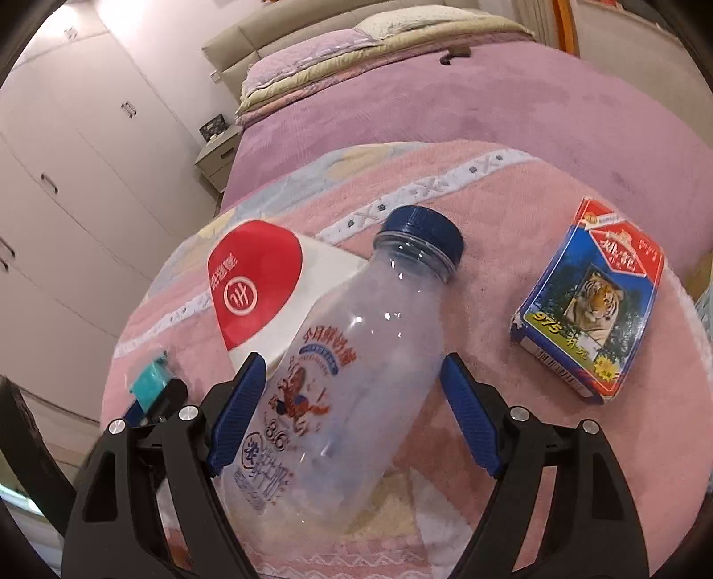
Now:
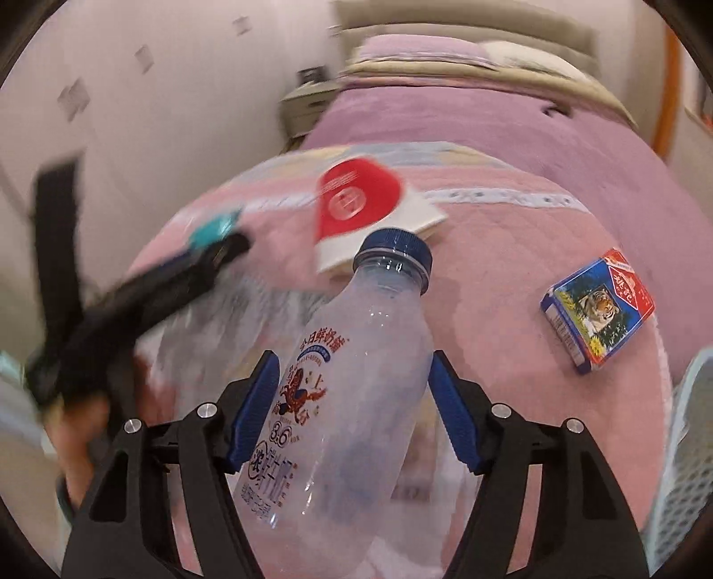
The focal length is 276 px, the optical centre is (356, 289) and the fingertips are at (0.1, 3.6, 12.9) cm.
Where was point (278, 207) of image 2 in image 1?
[184, 315]
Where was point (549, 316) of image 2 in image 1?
[527, 348]
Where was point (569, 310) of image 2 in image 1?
[553, 336]
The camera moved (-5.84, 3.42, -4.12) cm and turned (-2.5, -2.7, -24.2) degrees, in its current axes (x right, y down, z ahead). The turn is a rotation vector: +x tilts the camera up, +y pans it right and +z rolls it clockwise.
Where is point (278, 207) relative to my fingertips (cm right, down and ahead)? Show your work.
In image 1: (184, 315)
Lens distortion: too large to triangulate
Depth by eye ~ 24.8 cm
Right of the camera ~ -7.4 cm
Down from the camera ~ -7.9 cm
Offset = (right, down, depth) - fingertips = (-7.4, -7.9, 24.8) - (0.1, 3.6, 12.9) = (-7.5, -11.5, 11.9) cm
Between the fingers? no
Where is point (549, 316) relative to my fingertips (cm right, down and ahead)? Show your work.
In image 1: (527, 348)
Lens distortion: too large to triangulate
Depth by eye ~ 14.1 cm
Right of the camera ~ 12.1 cm
Down from the camera ~ 1.6 cm
Offset = (right, down, depth) - fingertips = (12.1, 1.6, 14.1) - (0.1, 3.6, 12.9) = (12.0, -2.0, 1.2) cm
Between the fingers? no
